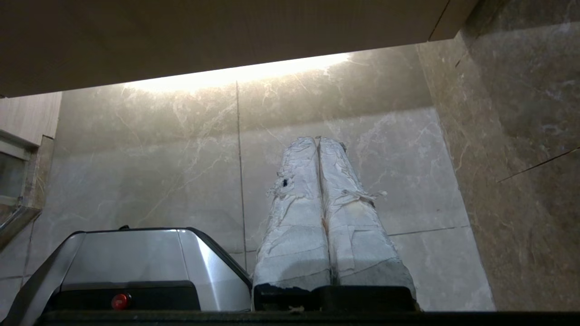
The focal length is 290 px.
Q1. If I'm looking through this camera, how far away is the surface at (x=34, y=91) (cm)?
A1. 62.7 centimeters

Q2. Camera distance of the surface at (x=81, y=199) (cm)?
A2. 76.0 centimeters

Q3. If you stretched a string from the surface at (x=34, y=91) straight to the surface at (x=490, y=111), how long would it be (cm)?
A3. 97.6 centimeters

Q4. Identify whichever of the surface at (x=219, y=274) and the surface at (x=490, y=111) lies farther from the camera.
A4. the surface at (x=490, y=111)

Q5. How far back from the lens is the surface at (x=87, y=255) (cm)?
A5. 48.9 centimeters

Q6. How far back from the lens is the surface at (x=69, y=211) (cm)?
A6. 75.0 centimeters

